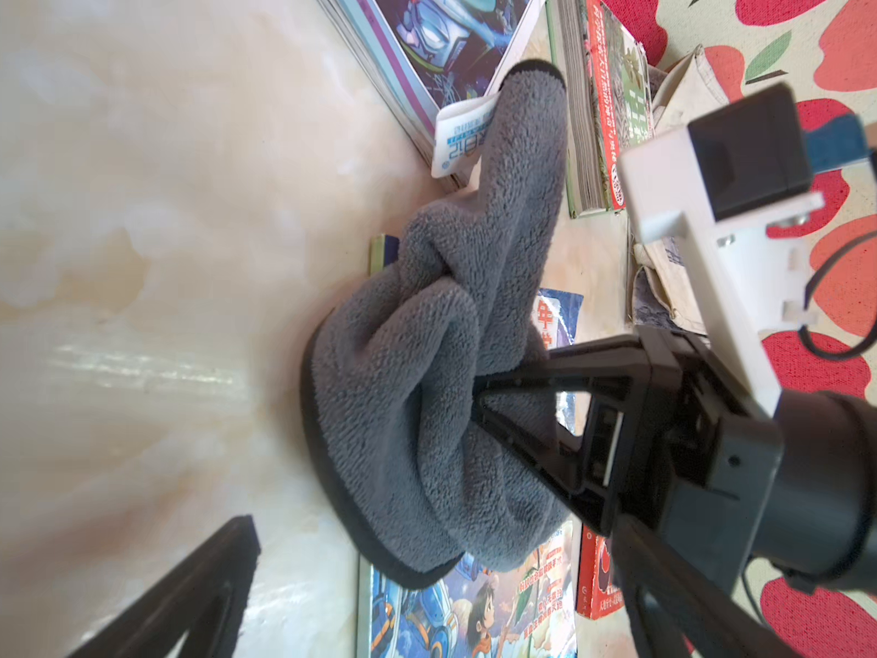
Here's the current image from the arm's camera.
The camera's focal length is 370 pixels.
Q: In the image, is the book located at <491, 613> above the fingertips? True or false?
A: false
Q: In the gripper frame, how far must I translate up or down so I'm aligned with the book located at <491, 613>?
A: 5.9 in down
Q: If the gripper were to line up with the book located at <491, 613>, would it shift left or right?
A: right
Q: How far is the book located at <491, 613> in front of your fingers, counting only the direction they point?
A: 2.3 in
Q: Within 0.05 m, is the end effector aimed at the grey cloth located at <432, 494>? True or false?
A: true
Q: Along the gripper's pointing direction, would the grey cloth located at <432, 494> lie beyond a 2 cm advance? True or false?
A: true
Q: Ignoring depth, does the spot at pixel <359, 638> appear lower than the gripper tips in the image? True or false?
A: true
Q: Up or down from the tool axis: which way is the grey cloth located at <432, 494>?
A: down
